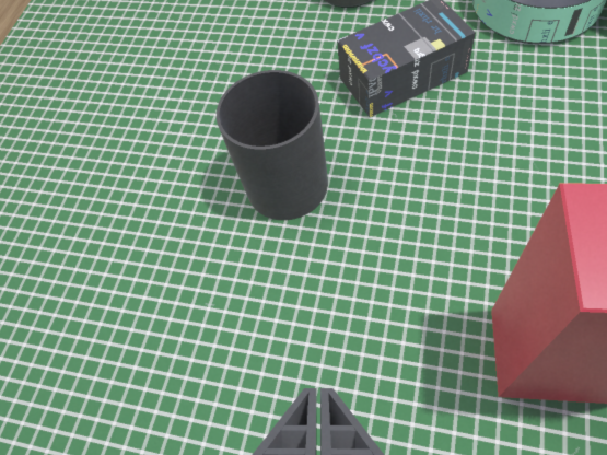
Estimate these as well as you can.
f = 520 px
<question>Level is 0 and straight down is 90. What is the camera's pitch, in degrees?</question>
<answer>Around 59 deg</answer>
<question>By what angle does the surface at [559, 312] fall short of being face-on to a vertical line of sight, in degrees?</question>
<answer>Around 90 deg</answer>
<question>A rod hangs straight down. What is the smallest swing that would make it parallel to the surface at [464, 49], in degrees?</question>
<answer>Around 0 deg</answer>
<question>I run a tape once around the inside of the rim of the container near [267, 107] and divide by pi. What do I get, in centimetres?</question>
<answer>Around 4.8cm</answer>
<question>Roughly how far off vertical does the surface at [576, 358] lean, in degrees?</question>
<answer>Around 0 deg</answer>
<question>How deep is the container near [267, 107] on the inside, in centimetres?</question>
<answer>Around 6.0cm</answer>
